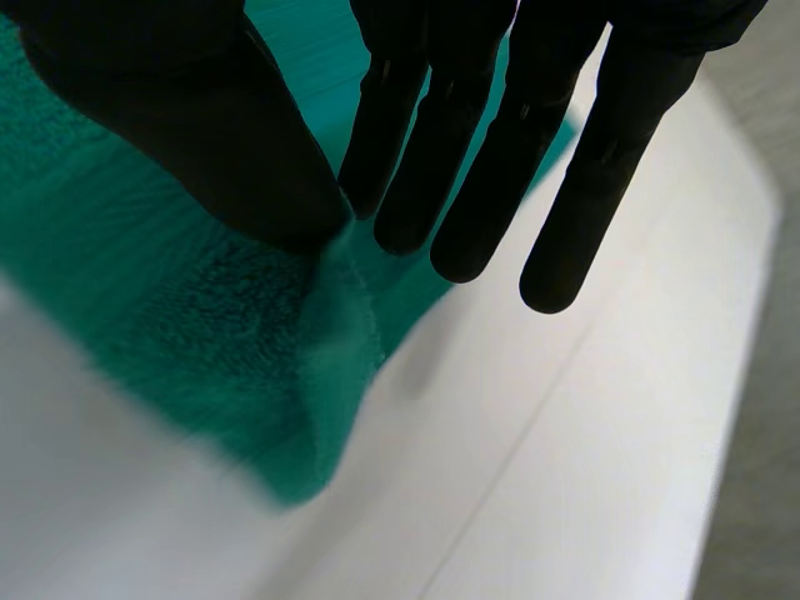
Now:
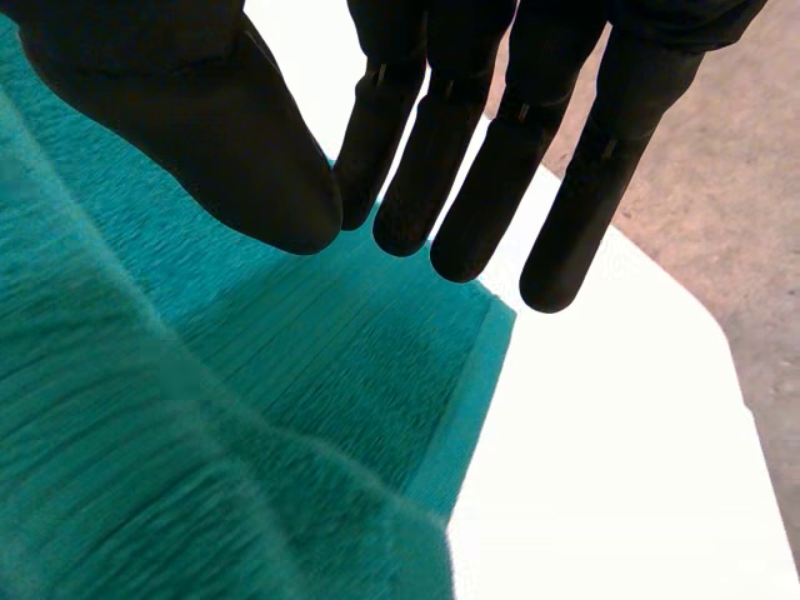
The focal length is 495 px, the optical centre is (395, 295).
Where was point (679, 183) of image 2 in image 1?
[782, 53]
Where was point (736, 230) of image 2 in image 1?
out of view
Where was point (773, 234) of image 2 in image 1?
out of view
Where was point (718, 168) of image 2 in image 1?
out of view
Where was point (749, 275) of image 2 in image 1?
out of view
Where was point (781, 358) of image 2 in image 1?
out of view
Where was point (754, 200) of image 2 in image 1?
out of view
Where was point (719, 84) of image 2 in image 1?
out of view
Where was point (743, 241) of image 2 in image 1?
out of view
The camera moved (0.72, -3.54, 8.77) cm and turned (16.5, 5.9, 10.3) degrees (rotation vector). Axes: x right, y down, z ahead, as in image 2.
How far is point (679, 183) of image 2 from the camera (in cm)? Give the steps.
In image 1: (782, 53)
Lens distortion: small
Without the rotation = (782, 53) rotated by (-16.5, -5.9, -10.3) degrees = (644, 171)
Shift in x = 644 − 679 = -35 px
Pixels from centre = 644 − 395 = 249 px
Depth = (focal length × move right − pixels from centre × move ahead) ÷ shift = (495 × 0.72 − 249 × 8.77) ÷ (-35) = (356.4 − 2183.73) ÷ (-35) = -1827.33 ÷ (-35) = 52.2 cm
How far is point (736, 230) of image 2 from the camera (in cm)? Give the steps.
In image 1: out of view, so can't triangulate
Depth by eye ≈ 51.1 cm
